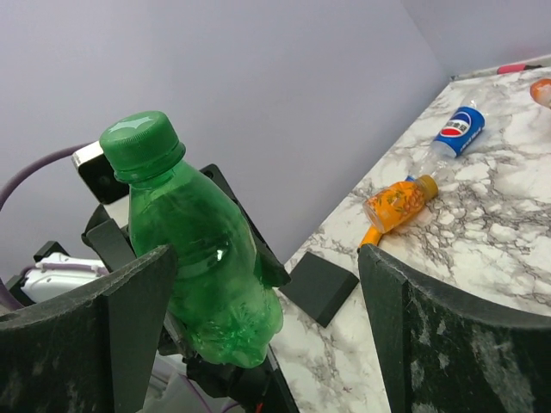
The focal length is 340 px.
Input: checking depth order, the surface at (325,294) or the surface at (396,38) nearer the camera?
Output: surface at (325,294)
Input: Calculate the distance from the surface at (485,356) to the surface at (93,255). I need it in millimetres. Leave out the unit.
Output: 754
Input: How far away from the viewer does the surface at (485,356) sit? I need it in millimetres. Leave out the unit.
Output: 58
Input: From the viewpoint of this shot, is the surface at (393,189) under 400 millimeters away?
Output: nope
